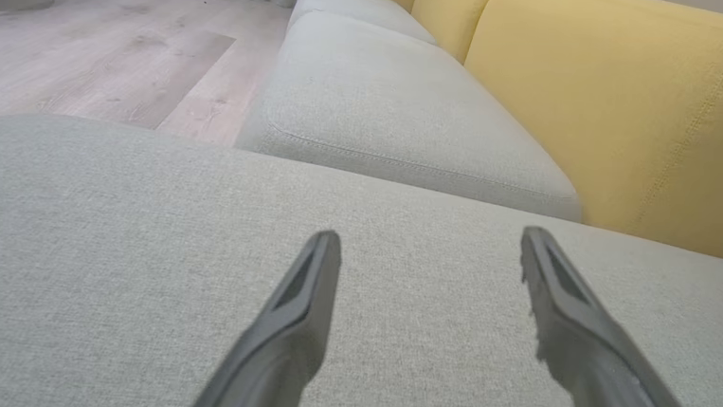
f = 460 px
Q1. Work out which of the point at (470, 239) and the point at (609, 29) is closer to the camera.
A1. the point at (470, 239)

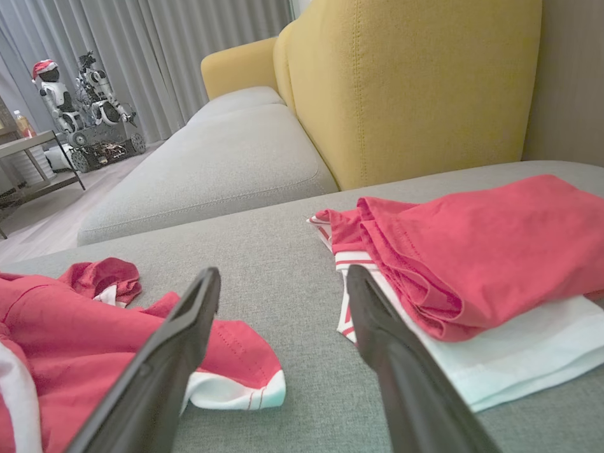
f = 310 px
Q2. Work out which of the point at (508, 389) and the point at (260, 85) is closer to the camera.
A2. the point at (508, 389)

